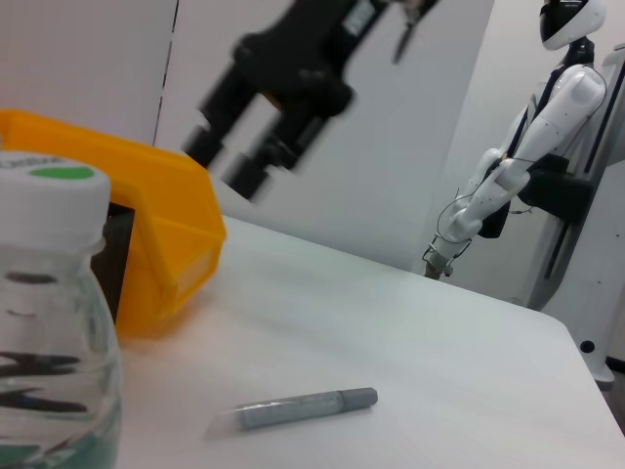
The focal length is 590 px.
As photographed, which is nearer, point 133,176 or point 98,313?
point 98,313

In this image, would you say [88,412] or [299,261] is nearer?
[88,412]

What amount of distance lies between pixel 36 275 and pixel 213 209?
387 mm

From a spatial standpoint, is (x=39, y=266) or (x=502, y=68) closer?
(x=39, y=266)

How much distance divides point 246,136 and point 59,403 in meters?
0.696

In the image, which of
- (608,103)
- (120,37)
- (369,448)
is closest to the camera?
(369,448)

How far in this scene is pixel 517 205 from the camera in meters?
2.468

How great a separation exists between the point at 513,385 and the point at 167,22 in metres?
0.604

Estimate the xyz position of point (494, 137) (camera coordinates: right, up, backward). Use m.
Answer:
(0.808, 0.429, -2.565)

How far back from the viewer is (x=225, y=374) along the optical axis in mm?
428

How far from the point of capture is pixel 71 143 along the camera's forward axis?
52.8 centimetres

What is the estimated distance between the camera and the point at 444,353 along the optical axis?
56.0cm

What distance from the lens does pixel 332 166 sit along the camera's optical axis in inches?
31.89

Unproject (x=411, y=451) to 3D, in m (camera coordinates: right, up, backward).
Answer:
(0.069, -0.141, -0.392)

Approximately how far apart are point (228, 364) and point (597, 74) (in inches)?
68.79

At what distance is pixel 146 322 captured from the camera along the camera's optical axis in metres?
0.425

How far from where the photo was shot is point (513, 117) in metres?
2.535

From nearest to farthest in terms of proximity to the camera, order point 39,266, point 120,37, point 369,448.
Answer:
1. point 39,266
2. point 369,448
3. point 120,37

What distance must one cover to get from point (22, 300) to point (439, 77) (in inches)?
27.25

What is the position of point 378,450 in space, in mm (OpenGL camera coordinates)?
(46, -137, -385)

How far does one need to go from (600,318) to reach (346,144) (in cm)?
153.3

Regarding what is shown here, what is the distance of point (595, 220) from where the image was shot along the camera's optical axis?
1883mm

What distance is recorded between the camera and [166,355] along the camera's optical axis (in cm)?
43.5
